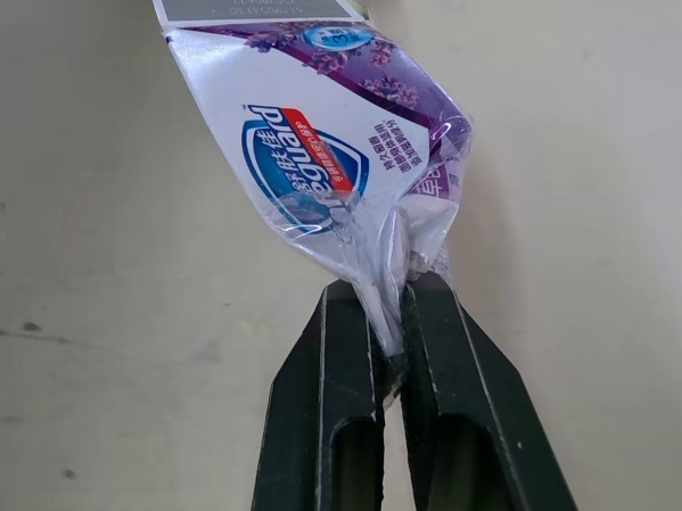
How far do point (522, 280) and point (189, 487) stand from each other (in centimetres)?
12.5

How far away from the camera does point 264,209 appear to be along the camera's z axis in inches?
4.02

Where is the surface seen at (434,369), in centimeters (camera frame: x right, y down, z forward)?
(1.3, 1.6, 6.4)

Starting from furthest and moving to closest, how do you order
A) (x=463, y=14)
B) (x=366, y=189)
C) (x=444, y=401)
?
(x=463, y=14) > (x=366, y=189) > (x=444, y=401)

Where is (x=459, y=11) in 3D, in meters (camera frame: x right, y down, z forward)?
(0.057, -0.117, 0.214)

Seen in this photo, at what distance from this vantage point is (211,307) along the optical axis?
0.13 m

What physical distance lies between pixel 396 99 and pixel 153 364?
10.0cm

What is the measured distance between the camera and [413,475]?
0.230 ft

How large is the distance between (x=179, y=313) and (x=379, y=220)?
72 millimetres

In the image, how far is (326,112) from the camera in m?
0.12

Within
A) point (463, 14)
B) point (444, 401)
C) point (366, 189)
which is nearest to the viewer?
point (444, 401)

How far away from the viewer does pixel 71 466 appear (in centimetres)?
10.9

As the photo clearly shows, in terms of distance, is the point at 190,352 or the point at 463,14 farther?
the point at 463,14

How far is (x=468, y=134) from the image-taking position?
0.13m

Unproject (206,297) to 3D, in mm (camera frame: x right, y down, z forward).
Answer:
(-41, 13, 135)

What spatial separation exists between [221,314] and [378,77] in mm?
83

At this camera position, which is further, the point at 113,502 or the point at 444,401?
the point at 113,502

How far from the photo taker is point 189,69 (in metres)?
0.12

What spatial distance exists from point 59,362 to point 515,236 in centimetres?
15.4

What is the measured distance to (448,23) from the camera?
8.19 inches

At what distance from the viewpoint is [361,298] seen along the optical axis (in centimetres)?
7.8
